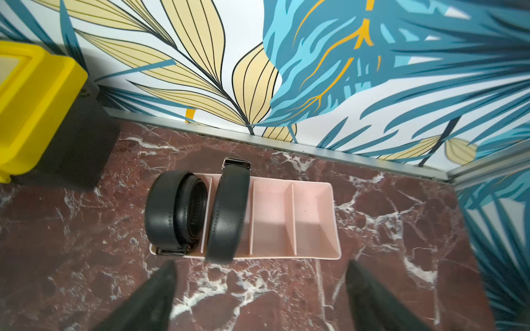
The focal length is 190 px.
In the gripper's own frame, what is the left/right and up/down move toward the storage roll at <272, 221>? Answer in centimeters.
right: 2.2 cm / down: 17.2 cm
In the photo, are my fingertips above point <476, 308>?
yes
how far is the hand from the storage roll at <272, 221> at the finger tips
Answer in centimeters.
27.8 cm
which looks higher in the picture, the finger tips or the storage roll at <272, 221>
the storage roll at <272, 221>
